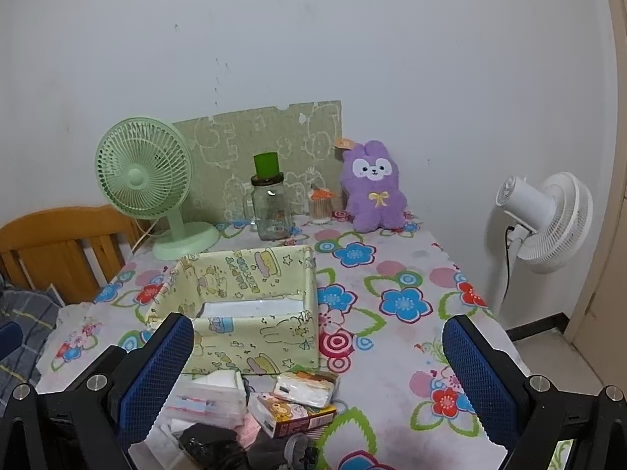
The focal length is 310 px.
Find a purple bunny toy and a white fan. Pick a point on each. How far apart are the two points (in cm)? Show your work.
Purple bunny toy: pixel (376, 204), depth: about 64.9 cm
White fan: pixel (551, 213), depth: about 61.7 cm
Offset across the image: about 46.9 cm
Depth offset = 64.9 - 61.7 = 3.2 cm
Distance = sqrt(offset across the image^2 + depth offset^2) = sqrt(46.9^2 + 3.2^2) = 47.0 cm
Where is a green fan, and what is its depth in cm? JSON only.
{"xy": [143, 163], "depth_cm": 50.0}
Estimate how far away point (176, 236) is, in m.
0.67
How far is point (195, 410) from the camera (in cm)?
24.8
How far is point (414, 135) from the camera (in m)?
0.73
